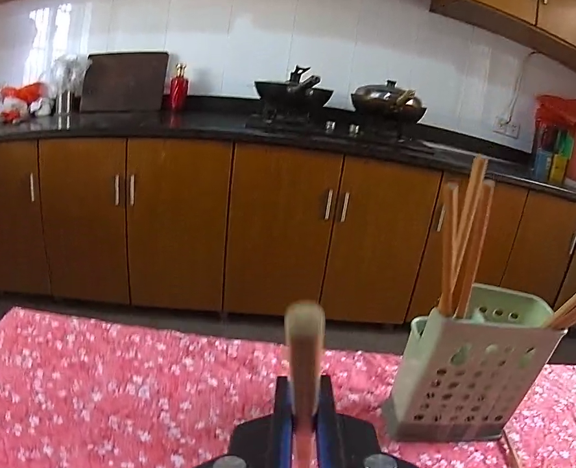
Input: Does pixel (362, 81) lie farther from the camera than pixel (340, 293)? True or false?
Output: true
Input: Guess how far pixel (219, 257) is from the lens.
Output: 1.45 meters
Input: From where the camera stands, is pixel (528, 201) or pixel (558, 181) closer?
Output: pixel (528, 201)
